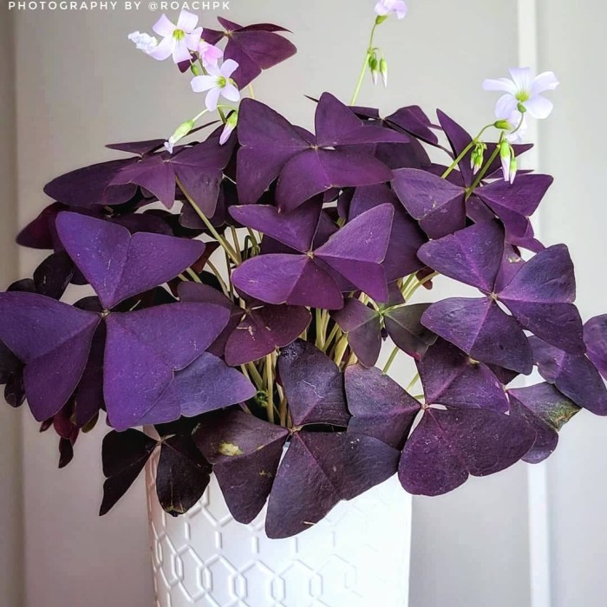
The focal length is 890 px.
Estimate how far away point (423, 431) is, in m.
0.362
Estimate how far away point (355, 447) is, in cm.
35.8
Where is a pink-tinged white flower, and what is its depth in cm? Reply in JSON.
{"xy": [523, 93], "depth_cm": 38.0}
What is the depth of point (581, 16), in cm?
57.4
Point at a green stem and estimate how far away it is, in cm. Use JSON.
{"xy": [209, 225], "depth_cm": 39.1}
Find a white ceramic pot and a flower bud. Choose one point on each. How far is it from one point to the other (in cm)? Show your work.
White ceramic pot: pixel (289, 563), depth ≈ 39.1 cm
Flower bud: pixel (505, 159), depth ≈ 38.4 cm
Difference across the image ≈ 19.9 cm
Depth difference = 39.1 - 38.4 = 0.7 cm
Distance = √(difference across the image² + depth difference²) = √(19.9² + 0.7²) = 19.9 cm
